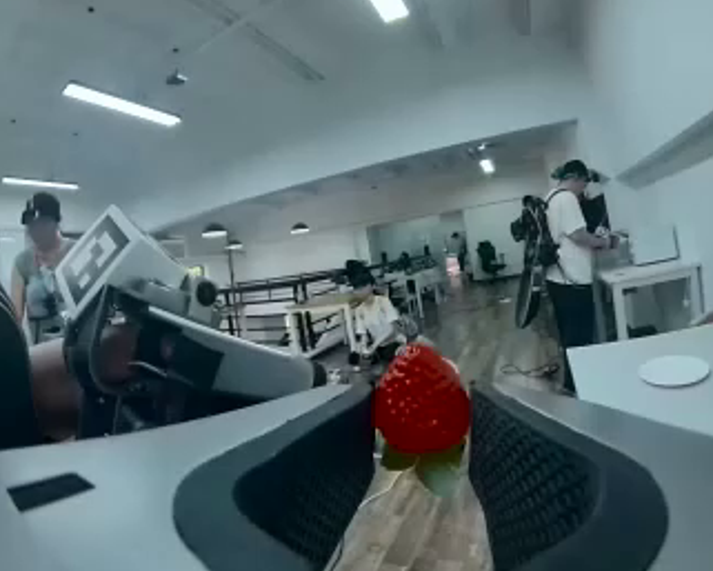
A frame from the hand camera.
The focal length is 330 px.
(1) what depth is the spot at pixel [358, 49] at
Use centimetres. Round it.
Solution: About 304 cm from the camera.
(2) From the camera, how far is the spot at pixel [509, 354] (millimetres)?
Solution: Close to 2958 mm.
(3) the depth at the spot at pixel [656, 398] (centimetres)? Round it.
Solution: Its depth is about 47 cm.
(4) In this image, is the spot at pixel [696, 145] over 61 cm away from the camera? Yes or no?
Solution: Yes.
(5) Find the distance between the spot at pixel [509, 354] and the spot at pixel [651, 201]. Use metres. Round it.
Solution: Straight line: 1.84 m.
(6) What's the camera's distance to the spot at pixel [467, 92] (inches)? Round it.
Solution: 110 in from the camera.
